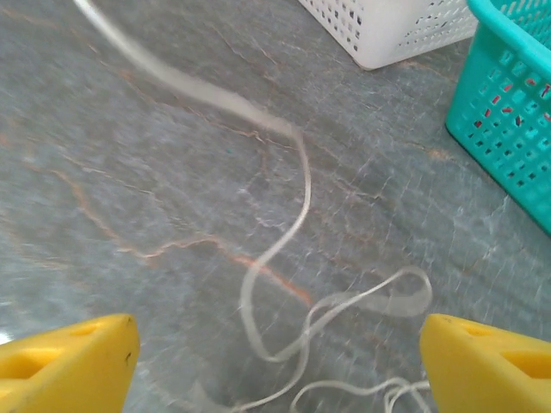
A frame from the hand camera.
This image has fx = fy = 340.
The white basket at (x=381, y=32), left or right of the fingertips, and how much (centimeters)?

The off-center distance of the white basket at (x=381, y=32) from the gripper centerline is 8.2 cm right.

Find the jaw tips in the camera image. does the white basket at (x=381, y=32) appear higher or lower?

In the camera image, the white basket at (x=381, y=32) appears higher than the jaw tips.

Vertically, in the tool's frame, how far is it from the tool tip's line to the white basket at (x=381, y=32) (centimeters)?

From the hand camera's perspective, the white basket at (x=381, y=32) is offset from the gripper centerline by 7.9 cm up.

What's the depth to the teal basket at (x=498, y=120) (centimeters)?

The range from the camera to the teal basket at (x=498, y=120) is 23.0 cm.

